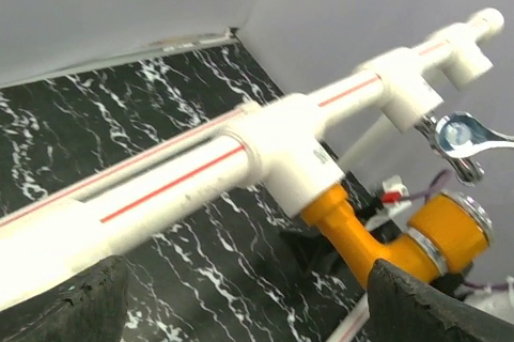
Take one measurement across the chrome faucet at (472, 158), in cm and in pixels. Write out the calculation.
True size ~ 4.4 cm
Endpoints: (464, 182), (484, 126)
Size in the image = sqrt((484 - 464)**2 + (182 - 126)**2) = 59 px
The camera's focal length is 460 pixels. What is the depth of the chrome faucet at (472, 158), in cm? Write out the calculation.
Distance = focal length * true size / size in the image = 460 * 4.4 / 59 = 34.3 cm
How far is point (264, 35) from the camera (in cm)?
97.2
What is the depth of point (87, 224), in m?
0.174
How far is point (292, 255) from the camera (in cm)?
72.1
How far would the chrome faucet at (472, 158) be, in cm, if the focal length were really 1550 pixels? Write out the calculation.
Distance = focal length * true size / size in the image = 1550 * 4.4 / 59 = 115.6 cm
